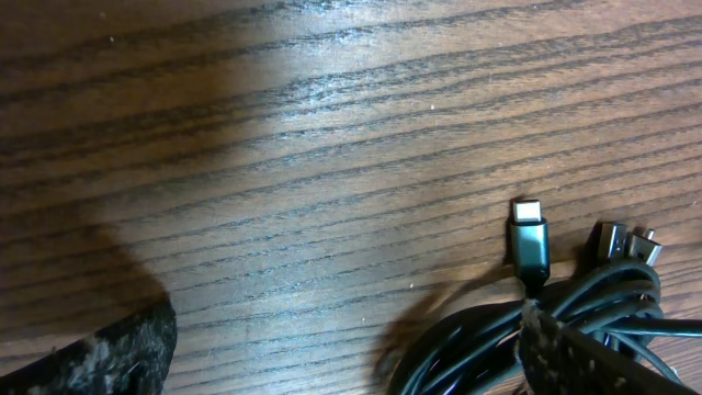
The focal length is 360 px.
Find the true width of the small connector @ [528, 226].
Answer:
Around 0.011 m.
